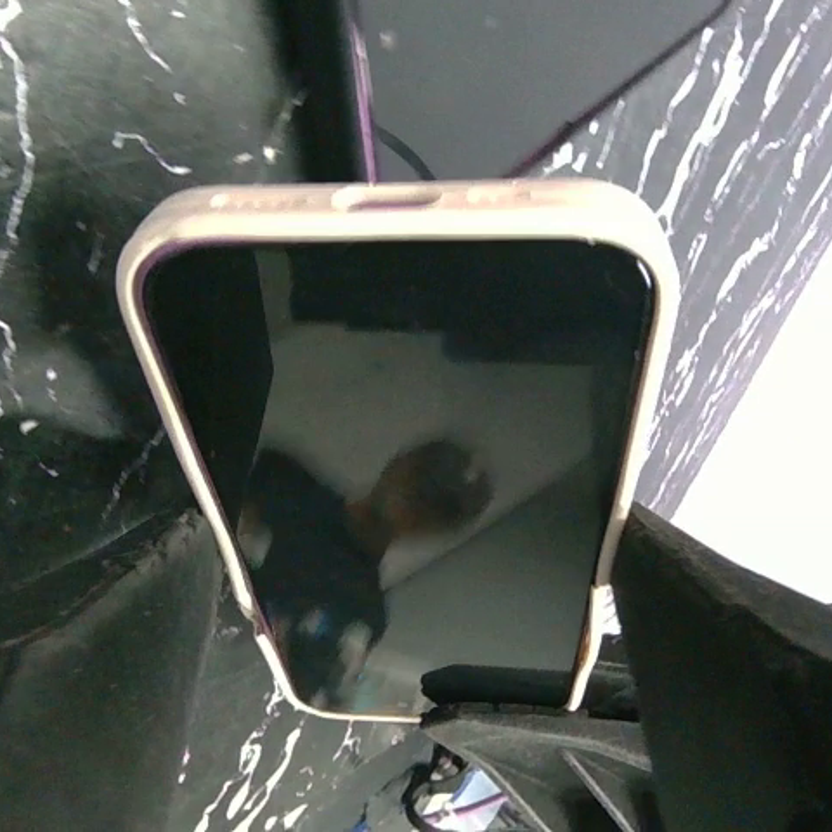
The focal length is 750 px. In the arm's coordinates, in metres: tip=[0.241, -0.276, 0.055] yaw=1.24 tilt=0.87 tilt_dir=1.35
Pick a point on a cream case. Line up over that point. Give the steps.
Cream case: pixel (401, 205)
Where the gripper would land: (414, 512)
Error right in the image ≈ -0.008 m
Error up in the image ≈ 0.073 m
Image right, in the arm's axes = (cos(yaw), sin(yaw)) = (cos(1.24), sin(1.24)) = (0.325, 0.946)
Image up, in the arm's axes = (-sin(yaw), cos(yaw)) = (-0.946, 0.325)
Move = error right * image right + error up * image up = -0.008 * (0.325, 0.946) + 0.073 * (-0.946, 0.325) = (-0.072, 0.016) m
Goal = tip + move = (0.241, -0.276) + (-0.072, 0.016) = (0.169, -0.260) m
Length of the move = sqrt((-0.072)^2 + 0.016^2) = 0.074 m
Lined up before the move (within 0.02 m)? 0.074 >= 0.02, so no
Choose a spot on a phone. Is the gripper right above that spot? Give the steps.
Phone: pixel (432, 434)
Where the gripper would land: (414, 512)
Error right in the image ≈ -0.007 m (measured in the arm's xy plane; from this camera angle, the point appears right of the landing spot)
Error up in the image ≈ 0.037 m
Image right, in the arm's axes = (cos(yaw), sin(yaw)) = (cos(1.24), sin(1.24)) = (0.325, 0.946)
Image up, in the arm's axes = (-sin(yaw), cos(yaw)) = (-0.946, 0.325)
Move = error right * image right + error up * image up = -0.007 * (0.325, 0.946) + 0.037 * (-0.946, 0.325) = (-0.037, 0.005) m
Goal = tip + move = (0.241, -0.276) + (-0.037, 0.005) = (0.204, -0.271) m
Length of the move = sqrt((-0.037)^2 + 0.005^2) = 0.037 m
Lined up (within 0.02 m)? 0.037 >= 0.02, so no
